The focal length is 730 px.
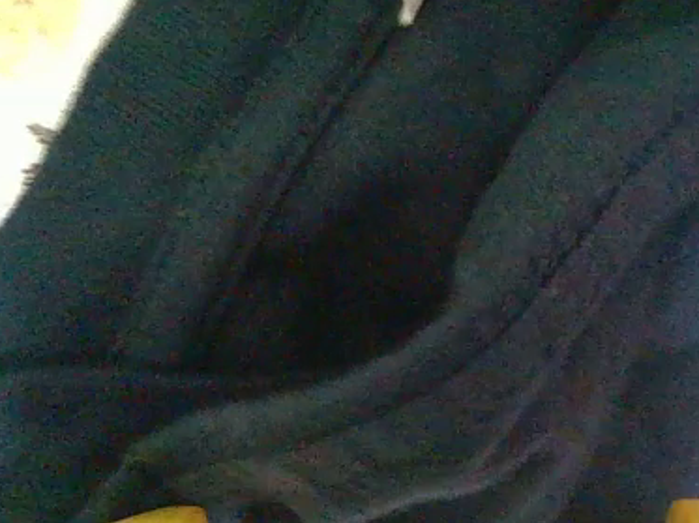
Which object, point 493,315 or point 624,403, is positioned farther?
point 624,403

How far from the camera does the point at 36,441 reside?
97mm

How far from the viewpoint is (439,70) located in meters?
0.096

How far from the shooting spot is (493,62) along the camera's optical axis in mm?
95

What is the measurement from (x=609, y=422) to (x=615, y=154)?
4.3cm

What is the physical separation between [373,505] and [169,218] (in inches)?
1.76

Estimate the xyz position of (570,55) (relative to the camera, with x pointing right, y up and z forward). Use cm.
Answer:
(2.9, 2.7, 9.3)

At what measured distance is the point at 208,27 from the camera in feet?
0.313

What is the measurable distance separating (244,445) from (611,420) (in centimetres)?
5.2

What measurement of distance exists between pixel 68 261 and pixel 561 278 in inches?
2.48

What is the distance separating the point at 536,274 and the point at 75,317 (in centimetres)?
6.0

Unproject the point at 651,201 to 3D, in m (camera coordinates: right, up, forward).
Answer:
(0.034, 0.007, 0.079)

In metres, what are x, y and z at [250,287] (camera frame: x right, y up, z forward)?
(-0.013, -0.004, 0.100)

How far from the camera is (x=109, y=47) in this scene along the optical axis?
9.5 centimetres

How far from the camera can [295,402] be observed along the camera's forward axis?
88mm

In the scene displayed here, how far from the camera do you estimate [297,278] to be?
0.329 ft

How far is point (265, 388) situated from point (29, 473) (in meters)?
0.032

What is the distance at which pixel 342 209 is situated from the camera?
0.324 ft

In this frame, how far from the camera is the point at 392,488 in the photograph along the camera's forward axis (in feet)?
0.279
